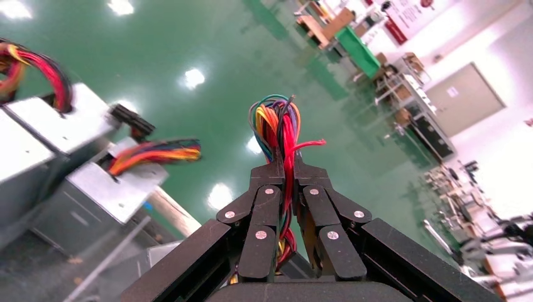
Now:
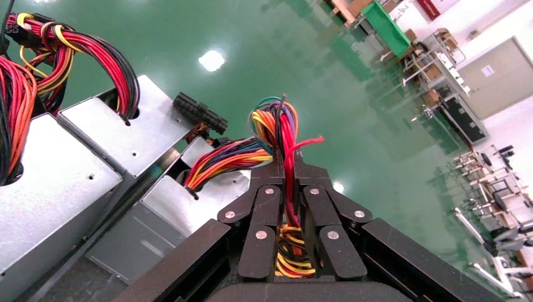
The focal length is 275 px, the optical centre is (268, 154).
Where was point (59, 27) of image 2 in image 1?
[12, 46]
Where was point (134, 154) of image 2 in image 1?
[64, 138]
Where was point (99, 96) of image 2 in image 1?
[41, 96]
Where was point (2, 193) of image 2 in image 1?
out of view
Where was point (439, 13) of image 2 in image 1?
[406, 39]
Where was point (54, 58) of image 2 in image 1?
[8, 69]
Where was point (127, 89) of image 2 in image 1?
[63, 92]
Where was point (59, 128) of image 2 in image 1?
[5, 115]
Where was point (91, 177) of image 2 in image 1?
[28, 151]
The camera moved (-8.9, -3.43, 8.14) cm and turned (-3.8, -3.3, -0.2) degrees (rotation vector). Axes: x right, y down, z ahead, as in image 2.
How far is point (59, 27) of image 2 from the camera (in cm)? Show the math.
In image 1: (12, 46)
Lens distortion: small
Corrected for the turn = (12, 46) rotated by (3.8, 3.3, 0.2) degrees = (34, 30)
Parallax in x = 34 − 59 = -25 px
Pixels from centre = 34 − 268 = -234 px
Depth = (focal length × move right − pixels from centre × move ahead) ÷ parallax = (275 × (-8.9) − (-234) × 8.14) ÷ (-25) = (-2447.5 − (-1904.76)) ÷ (-25) = -542.74 ÷ (-25) = 21.7 cm
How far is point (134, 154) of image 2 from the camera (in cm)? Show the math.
In image 1: (64, 138)
Lens distortion: small
Corrected for the turn = (64, 138) rotated by (3.8, 3.3, 0.2) degrees = (87, 120)
Parallax in x = 87 − 134 = -47 px
Pixels from centre = 87 − 268 = -181 px
Depth = (focal length × move right − pixels from centre × move ahead) ÷ parallax = (275 × (-8.9) − (-181) × 8.14) ÷ (-47) = (-2447.5 − (-1473.34)) ÷ (-47) = -974.16 ÷ (-47) = 20.7 cm
